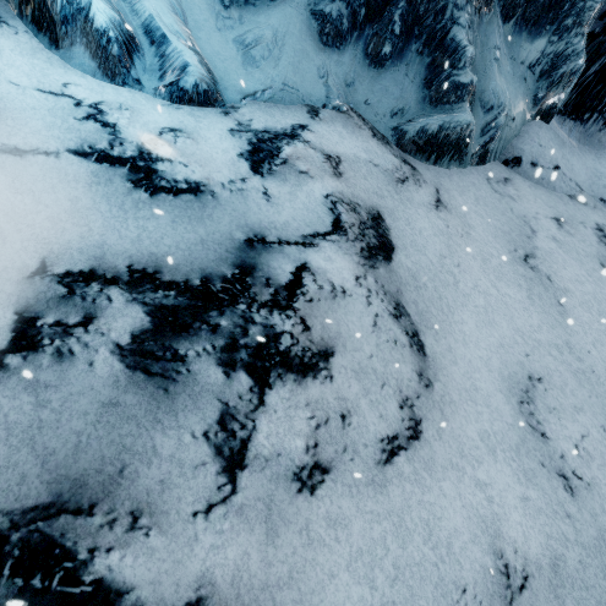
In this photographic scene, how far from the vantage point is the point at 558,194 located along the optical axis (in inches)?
320

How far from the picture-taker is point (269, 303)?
12.2ft

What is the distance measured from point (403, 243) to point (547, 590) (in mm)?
3871

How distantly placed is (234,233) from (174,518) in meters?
2.68

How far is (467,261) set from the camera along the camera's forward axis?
18.5 ft

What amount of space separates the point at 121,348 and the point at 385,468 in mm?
2397

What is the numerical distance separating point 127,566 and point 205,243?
2.76 metres

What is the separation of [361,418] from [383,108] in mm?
5525

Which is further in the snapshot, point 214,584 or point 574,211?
point 574,211

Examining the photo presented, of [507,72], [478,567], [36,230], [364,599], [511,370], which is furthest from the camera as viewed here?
[507,72]

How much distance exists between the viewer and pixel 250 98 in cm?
584

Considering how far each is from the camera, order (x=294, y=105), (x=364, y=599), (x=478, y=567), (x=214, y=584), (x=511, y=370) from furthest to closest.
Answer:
(x=294, y=105) → (x=511, y=370) → (x=478, y=567) → (x=364, y=599) → (x=214, y=584)

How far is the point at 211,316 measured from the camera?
350cm

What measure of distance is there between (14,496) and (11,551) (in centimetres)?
31

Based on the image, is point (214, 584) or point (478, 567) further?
point (478, 567)

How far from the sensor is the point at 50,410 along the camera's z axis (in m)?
2.87

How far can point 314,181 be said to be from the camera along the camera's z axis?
498cm

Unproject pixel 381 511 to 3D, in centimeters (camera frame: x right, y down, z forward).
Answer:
(64, 167, 316)

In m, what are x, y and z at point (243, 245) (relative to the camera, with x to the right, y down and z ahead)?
(-0.62, -0.61, 4.14)

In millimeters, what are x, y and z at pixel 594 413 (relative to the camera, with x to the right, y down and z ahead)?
(3581, 1347, 4676)

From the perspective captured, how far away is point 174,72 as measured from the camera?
524 cm

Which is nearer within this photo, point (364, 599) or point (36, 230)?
point (364, 599)

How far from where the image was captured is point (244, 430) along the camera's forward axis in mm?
3063
